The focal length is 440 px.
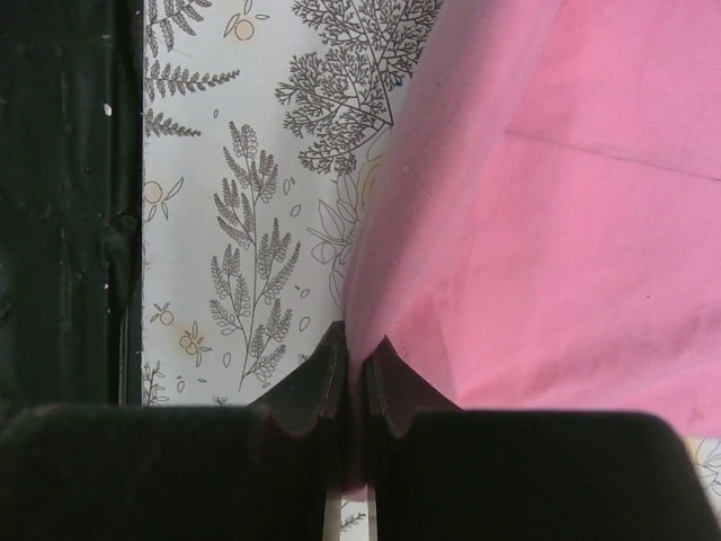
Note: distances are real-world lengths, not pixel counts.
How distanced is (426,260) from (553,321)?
6.3 centimetres

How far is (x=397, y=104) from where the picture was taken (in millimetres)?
177

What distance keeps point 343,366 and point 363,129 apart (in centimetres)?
11.0

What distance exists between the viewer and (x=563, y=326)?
0.187 meters

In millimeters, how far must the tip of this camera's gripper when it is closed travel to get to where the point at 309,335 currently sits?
46

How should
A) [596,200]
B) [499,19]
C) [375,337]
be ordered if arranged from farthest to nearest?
[596,200] > [499,19] > [375,337]

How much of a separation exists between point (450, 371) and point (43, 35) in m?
0.207

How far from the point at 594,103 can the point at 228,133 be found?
0.145 m

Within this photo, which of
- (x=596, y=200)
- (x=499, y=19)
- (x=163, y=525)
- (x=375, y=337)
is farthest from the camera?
(x=596, y=200)

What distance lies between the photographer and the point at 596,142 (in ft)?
0.574

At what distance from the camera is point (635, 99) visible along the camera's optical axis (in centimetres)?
17.3

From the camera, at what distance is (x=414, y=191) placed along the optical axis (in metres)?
0.165

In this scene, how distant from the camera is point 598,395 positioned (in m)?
0.192

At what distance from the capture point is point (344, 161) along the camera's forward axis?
18.0 cm

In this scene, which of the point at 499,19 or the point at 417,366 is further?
the point at 417,366

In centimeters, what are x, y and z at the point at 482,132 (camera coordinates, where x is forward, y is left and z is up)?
(16.3, -4.5, 5.3)

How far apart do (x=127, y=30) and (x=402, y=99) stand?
11.0 centimetres

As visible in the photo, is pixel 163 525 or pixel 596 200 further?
pixel 596 200

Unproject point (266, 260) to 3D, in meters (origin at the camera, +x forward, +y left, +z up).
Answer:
(0.184, 0.039, 0.006)

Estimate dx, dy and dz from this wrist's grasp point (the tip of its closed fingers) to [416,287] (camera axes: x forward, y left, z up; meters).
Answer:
(0.029, -0.024, 0.014)

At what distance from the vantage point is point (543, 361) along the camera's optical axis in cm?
18.8

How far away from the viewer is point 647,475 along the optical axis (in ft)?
0.102

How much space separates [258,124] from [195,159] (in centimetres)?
2.9

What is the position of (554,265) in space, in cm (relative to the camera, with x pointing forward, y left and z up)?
(18.3, -8.0, 0.4)

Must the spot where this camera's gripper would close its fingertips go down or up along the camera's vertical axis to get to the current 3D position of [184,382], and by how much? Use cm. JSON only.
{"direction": "down", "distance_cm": 2.7}

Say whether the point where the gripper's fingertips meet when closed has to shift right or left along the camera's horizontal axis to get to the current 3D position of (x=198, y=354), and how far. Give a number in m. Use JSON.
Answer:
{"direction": "left", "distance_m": 0.068}
